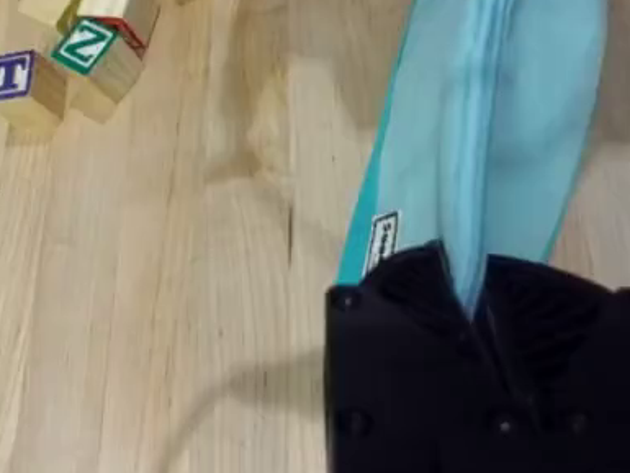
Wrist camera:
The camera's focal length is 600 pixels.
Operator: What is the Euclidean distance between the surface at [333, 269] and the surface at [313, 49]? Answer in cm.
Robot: distance from the surface at [333, 269] to the surface at [313, 49] is roughly 12.4 cm
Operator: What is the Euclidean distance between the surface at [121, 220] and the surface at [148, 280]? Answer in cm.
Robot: distance from the surface at [121, 220] to the surface at [148, 280] is roughly 3.8 cm
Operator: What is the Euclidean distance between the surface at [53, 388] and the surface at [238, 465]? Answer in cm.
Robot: distance from the surface at [53, 388] to the surface at [238, 465] is roughly 10.3 cm
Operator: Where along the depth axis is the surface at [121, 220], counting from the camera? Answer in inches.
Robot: The camera sees the surface at [121, 220] at a depth of 12.4 in.
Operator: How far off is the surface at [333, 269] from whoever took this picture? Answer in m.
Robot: Relative to the camera, the surface at [333, 269] sits at a depth of 0.284 m.
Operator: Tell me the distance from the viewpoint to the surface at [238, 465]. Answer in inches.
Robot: The distance between the lens and the surface at [238, 465] is 10.5 in.
